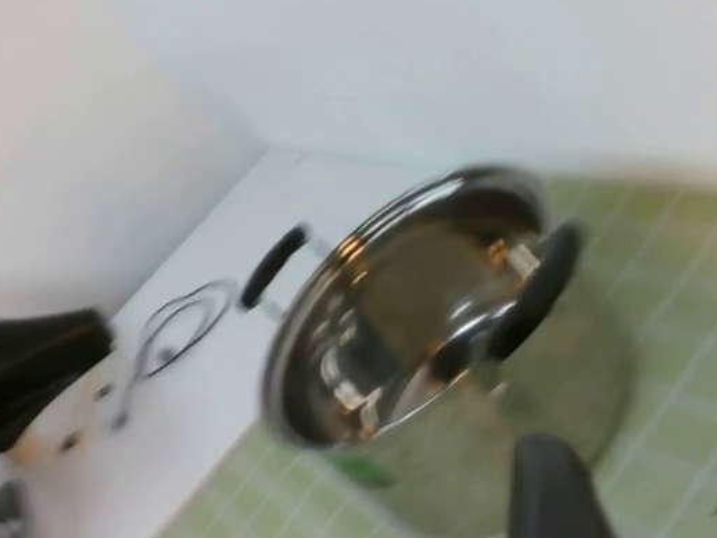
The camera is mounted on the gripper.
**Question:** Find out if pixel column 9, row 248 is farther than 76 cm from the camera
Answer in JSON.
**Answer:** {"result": true}

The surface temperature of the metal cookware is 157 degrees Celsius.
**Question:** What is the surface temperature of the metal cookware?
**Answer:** The surface temperature of the metal cookware is 157 degrees Celsius.

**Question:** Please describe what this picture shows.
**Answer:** The picture shows a tilted, shiny metal pan with two black handles above a green surface with a pale grid pattern, beside a white surface on which a thin cable lies.

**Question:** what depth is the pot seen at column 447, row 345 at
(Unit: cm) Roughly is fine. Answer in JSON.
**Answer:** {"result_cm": 67}

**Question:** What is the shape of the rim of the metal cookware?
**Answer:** The rim of the metal cookware is round.

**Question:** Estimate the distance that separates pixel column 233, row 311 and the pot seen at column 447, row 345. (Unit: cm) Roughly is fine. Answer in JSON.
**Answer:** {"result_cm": 45}

